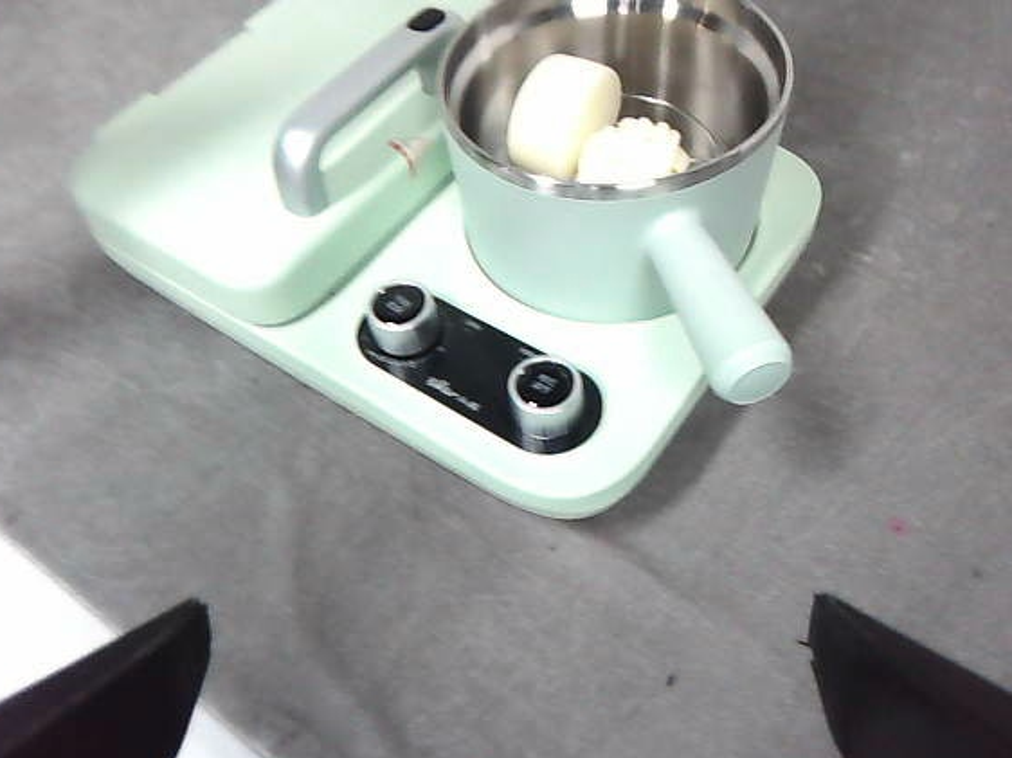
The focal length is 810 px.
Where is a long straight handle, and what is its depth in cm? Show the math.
Position in the image: (719, 306)
Opposite edges: (677, 212), (764, 398)
Span in pixels = sqrt((764 - 677)**2 + (398 - 212)**2) = 205 px
Real span ~ 8.6 cm
Distance from the camera = focal length * real span / span in pixels = 810 * 8.6 / 205 = 34.0 cm
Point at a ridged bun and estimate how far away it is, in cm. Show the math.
Position in the image: (636, 152)
Opposite edges: (582, 152), (685, 152)
Span in pixels = 685 - 582 = 103 px
Real span ~ 4.8 cm
Distance from the camera = focal length * real span / span in pixels = 810 * 4.8 / 103 = 37.7 cm
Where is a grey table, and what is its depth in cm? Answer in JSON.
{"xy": [460, 685], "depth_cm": 36.4}
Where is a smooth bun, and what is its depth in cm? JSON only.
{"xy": [560, 112], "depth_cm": 38.5}
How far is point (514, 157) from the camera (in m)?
0.403
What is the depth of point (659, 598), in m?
0.378
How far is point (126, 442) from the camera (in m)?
0.452
